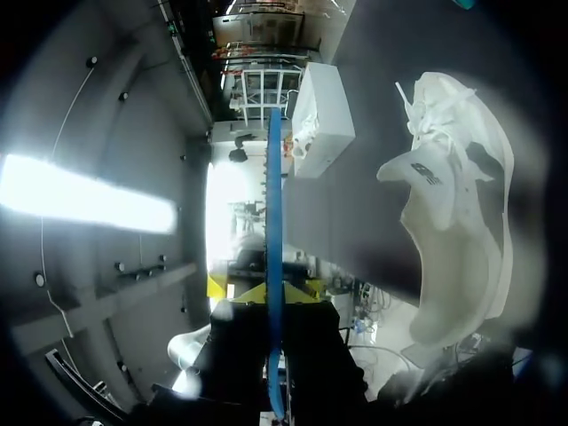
depth to point [209, 195] (m)	4.77
point [356, 358] z-depth (m)	1.55
spatial distance point [325, 130] to point [209, 195] (m)	4.77
